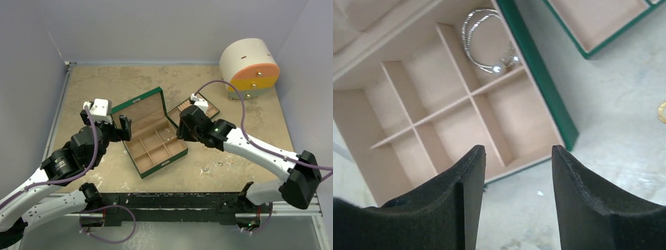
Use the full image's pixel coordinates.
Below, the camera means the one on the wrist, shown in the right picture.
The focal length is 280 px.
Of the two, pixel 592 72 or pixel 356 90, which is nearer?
pixel 592 72

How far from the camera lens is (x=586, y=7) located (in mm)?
254

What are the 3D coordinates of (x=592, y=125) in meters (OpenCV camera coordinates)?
(0.095, 0.000, 0.273)

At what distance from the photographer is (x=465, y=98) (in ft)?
0.916

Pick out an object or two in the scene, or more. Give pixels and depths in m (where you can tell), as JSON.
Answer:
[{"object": "mottled beige bench", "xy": [627, 176], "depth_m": 0.270}, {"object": "thin silver wire hoop", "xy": [484, 42]}]

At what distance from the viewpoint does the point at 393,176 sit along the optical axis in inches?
13.75

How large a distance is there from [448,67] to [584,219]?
10.58 inches

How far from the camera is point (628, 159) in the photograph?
0.266 meters

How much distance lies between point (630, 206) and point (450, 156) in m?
0.284

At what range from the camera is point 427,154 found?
0.309 meters

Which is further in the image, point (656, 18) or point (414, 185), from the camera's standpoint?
point (414, 185)

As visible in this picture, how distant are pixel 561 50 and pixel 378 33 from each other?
7.04 inches

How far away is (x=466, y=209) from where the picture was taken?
98mm

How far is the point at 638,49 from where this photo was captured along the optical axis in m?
0.244

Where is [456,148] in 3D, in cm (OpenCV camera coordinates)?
(-4.9, 2.7, 33.0)

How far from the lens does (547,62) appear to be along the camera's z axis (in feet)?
0.910

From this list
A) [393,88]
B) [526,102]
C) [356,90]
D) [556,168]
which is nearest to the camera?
[556,168]

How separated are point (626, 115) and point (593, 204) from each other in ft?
0.707
